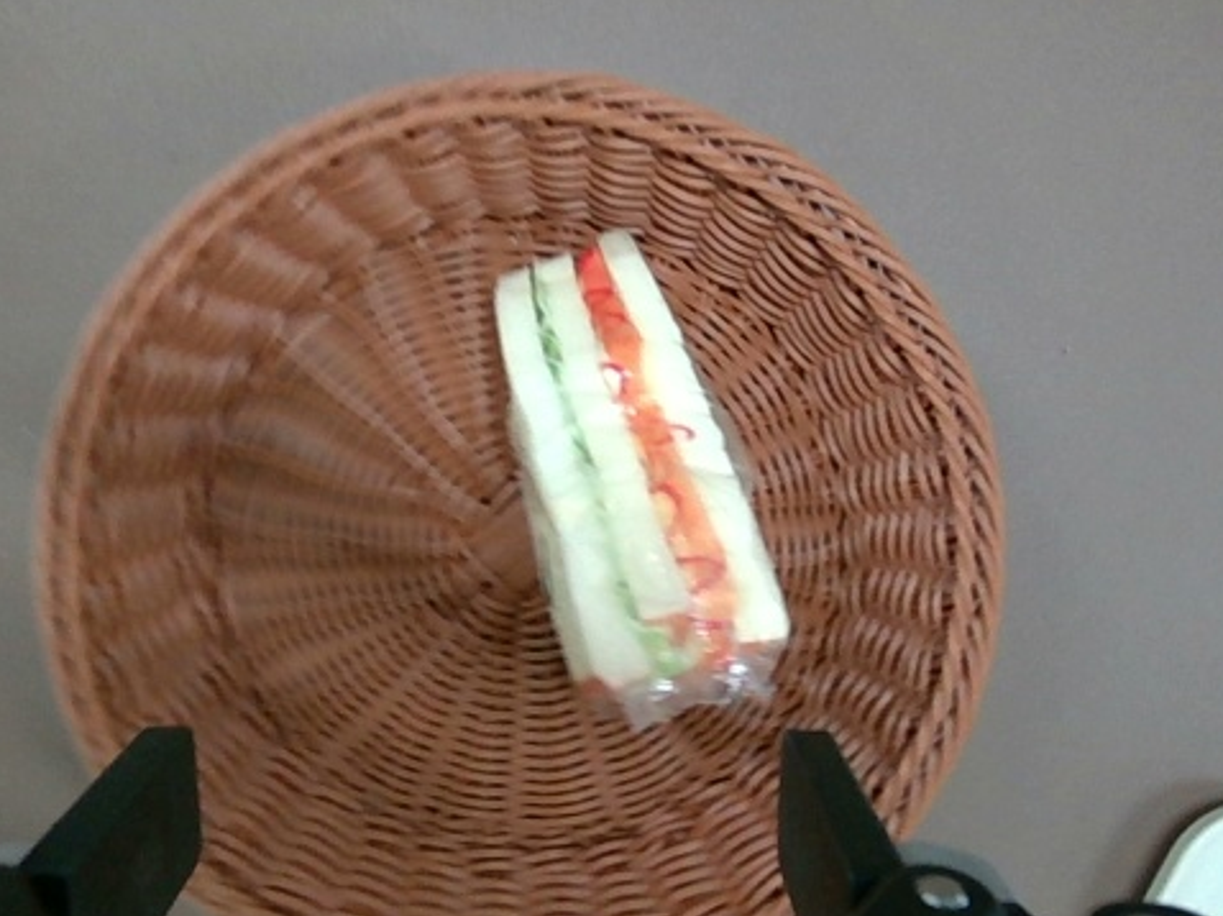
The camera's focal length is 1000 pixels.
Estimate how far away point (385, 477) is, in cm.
33.6
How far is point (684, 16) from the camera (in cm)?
34.1
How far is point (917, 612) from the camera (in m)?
0.315
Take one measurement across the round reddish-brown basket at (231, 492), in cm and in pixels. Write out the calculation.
Physical size: about 28.9 cm
Opposite edges: (39, 548), (1001, 548)
Size in the image = 1001 - 39 = 962 px
